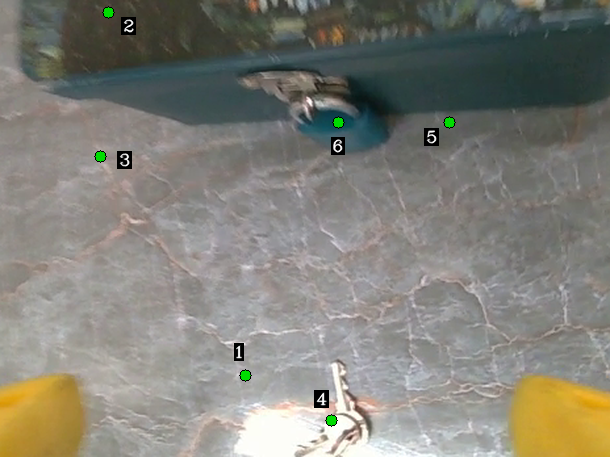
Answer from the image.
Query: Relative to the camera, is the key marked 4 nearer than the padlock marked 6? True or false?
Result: false
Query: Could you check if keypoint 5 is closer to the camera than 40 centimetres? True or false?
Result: true
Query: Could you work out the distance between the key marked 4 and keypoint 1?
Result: I'd say 3.9 centimetres.
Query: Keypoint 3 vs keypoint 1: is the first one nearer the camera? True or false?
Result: false
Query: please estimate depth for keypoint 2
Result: It's about 13.9 centimetres away.
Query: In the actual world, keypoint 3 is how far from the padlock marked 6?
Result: It's about 13.2 centimetres.
